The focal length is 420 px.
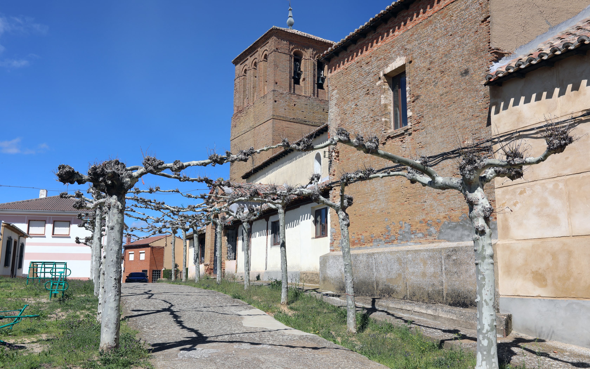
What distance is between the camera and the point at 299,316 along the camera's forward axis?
37.6ft

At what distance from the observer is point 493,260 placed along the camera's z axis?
21.2ft

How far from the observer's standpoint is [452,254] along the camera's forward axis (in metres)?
10.5

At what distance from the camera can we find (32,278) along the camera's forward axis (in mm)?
17469

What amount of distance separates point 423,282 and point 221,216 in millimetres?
20079

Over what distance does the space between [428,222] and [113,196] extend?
8.13 m

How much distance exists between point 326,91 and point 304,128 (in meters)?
4.20

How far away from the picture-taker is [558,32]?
1052 cm

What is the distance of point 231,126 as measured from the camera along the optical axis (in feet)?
122

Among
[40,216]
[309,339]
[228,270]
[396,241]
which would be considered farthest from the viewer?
[40,216]

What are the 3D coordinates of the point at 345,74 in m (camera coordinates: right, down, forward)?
(1.87, -4.09, 15.81)

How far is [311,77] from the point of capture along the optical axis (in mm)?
34406

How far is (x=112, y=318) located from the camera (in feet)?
23.2

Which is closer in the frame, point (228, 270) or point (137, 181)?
point (137, 181)

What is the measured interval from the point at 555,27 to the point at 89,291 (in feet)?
55.9

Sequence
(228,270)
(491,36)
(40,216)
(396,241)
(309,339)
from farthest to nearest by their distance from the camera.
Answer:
(40,216) → (228,270) → (396,241) → (491,36) → (309,339)

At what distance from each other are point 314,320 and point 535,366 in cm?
541

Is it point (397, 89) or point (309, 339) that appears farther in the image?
point (397, 89)

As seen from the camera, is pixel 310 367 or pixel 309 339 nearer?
pixel 310 367

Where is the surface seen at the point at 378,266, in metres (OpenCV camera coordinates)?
(2.55, 2.50, 12.86)

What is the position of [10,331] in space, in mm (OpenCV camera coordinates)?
(-5991, 3094, 8922)

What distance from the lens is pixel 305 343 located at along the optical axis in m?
8.52

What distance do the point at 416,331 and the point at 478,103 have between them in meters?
5.84
